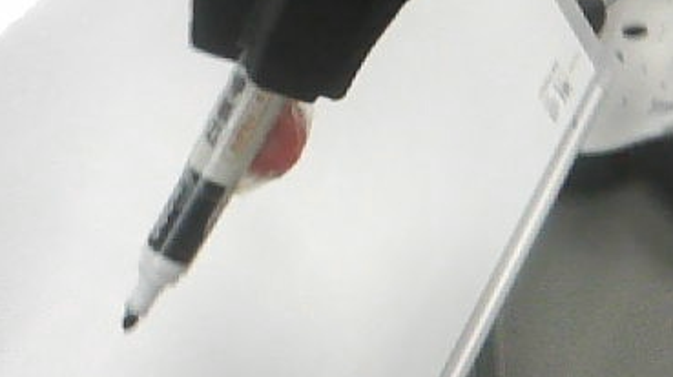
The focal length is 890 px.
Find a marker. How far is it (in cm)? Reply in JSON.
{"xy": [245, 115], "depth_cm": 23.0}
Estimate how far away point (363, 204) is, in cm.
51.9
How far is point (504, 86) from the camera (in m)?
0.636
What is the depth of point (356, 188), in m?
0.515
